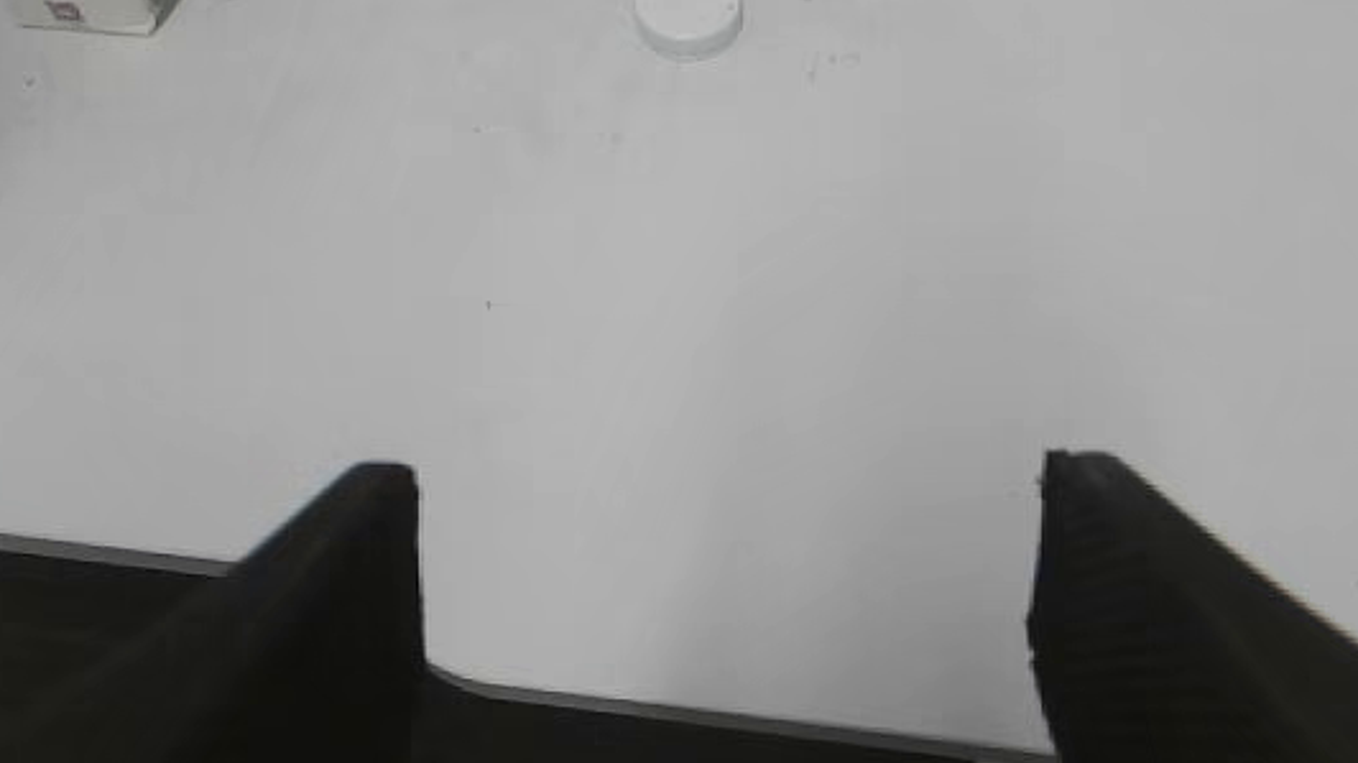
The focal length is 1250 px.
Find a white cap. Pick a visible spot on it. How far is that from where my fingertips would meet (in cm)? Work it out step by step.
Where the fingertips would meet: at (731, 553), depth ≈ 12.1 cm
White cap: at (690, 6), depth ≈ 46.2 cm
Ahead = object depth − fingertip depth = 46.2 − 12.1 = 34.1 cm
Right of the fingertips ≈ -1.8 cm
Down from the fingertips ≈ -13.0 cm
Total distance = √(ahead² + right² + down²) = √(34.1² + (-1.8)² + (-13.0)²) = 36.5 cm
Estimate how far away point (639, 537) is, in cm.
36.1
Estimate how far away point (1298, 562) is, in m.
0.357
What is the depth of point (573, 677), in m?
0.339
